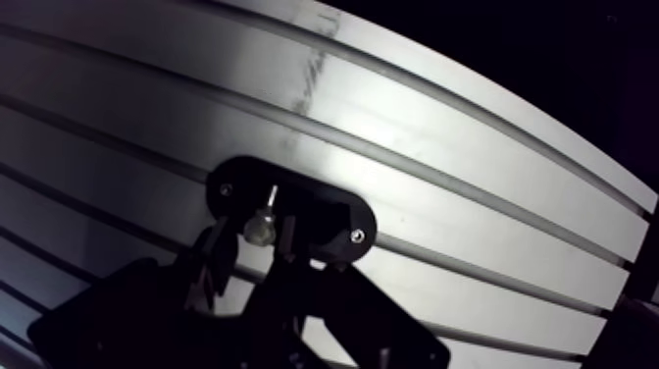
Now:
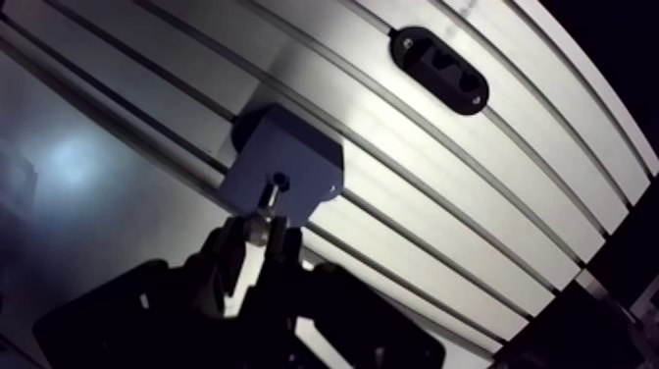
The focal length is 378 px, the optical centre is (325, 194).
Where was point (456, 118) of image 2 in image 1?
hidden
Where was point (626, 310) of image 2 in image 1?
[648, 303]
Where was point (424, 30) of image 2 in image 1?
[242, 162]
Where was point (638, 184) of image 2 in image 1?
[635, 234]
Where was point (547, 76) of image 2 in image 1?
[464, 153]
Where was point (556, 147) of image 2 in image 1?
[506, 247]
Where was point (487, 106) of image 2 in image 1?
[381, 233]
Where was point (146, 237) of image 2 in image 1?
out of view
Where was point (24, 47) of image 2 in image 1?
out of view
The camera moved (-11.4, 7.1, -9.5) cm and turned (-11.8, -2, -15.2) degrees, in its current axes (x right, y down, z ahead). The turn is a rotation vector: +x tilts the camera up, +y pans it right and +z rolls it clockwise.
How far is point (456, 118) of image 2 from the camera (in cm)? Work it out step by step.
Same point in image 1: hidden, so can't triangulate
Depth by eye ≈ 33.6 cm
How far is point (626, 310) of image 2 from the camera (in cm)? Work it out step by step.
Same point in image 1: (648, 303)
Lens distortion: too large to triangulate
Depth by eye ≈ 158.7 cm
